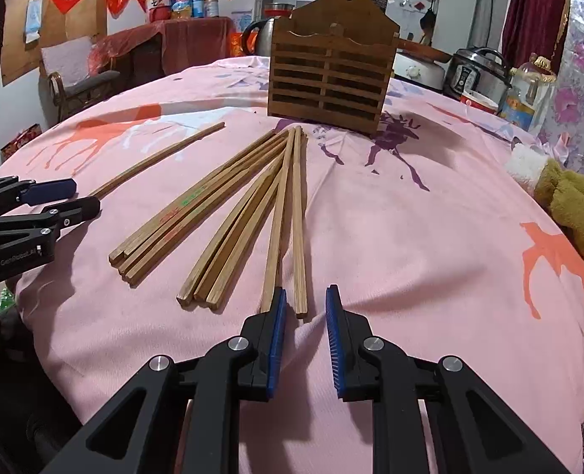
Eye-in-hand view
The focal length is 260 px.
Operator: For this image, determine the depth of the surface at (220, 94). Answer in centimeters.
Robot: The depth is 35.4 centimeters.
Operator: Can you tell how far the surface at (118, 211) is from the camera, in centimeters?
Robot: Roughly 16.6 centimeters from the viewpoint.
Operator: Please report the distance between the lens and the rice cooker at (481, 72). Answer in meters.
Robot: Approximately 0.569 meters.
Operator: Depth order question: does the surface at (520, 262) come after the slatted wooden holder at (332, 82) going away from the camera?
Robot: No
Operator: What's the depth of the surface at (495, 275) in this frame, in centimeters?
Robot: The depth is 14.2 centimeters.
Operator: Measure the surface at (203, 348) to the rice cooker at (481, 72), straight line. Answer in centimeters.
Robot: The distance is about 103.4 centimeters.
